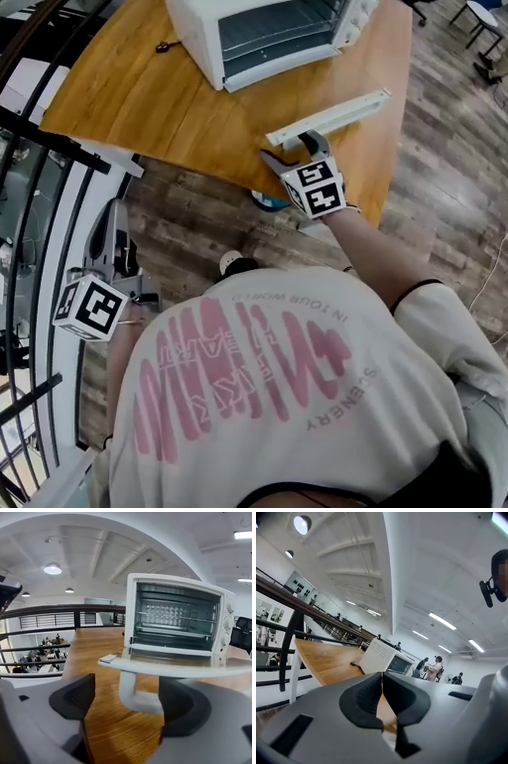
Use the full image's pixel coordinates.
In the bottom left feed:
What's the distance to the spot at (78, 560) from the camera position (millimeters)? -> 2907 mm
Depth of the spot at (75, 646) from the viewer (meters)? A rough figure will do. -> 0.33 m
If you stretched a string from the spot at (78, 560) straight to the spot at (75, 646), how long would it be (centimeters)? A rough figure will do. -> 511 cm
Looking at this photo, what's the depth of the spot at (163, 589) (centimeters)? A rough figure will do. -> 26 cm
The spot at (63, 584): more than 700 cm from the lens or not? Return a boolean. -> false
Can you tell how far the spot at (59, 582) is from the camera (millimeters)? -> 3822 mm
